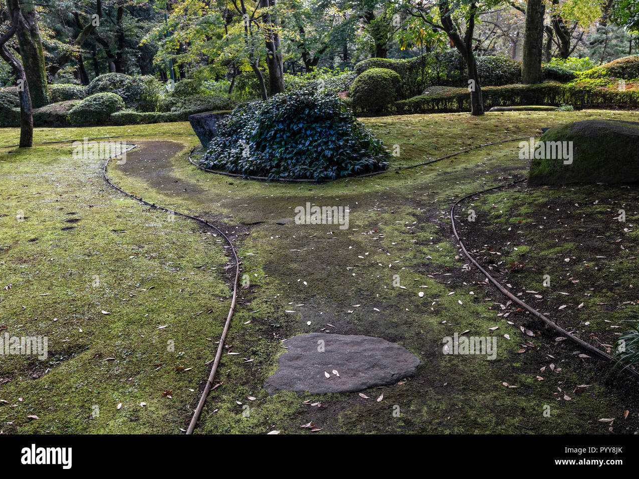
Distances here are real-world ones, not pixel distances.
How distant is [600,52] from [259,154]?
86.6 feet

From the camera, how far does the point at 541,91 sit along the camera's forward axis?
16830 mm

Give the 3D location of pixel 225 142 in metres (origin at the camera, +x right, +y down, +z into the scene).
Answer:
(-2.37, -2.44, 10.97)

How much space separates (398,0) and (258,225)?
29.3 feet

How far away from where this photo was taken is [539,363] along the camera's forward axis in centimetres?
335

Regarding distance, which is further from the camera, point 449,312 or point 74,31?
point 74,31

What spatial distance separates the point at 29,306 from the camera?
4.26 metres

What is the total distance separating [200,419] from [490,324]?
257cm

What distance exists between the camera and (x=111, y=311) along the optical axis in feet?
13.9

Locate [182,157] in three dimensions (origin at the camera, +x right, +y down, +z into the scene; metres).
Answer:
(-3.77, -2.25, 12.00)

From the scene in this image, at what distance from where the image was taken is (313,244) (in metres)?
5.87

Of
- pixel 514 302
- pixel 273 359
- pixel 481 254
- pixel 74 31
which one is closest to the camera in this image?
pixel 273 359

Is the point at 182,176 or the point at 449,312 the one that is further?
the point at 182,176

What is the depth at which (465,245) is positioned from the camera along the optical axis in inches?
220

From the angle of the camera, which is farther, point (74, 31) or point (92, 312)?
point (74, 31)

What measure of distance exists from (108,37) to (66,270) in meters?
29.6

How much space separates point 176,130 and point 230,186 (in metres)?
8.88

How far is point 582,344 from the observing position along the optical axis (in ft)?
11.3

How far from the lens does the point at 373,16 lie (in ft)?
72.0

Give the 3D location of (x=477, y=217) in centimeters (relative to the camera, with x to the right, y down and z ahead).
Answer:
(234, -32, 644)

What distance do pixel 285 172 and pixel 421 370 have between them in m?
6.58

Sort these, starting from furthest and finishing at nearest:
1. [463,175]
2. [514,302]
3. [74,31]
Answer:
[74,31] > [463,175] > [514,302]

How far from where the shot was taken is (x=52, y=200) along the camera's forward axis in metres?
8.01
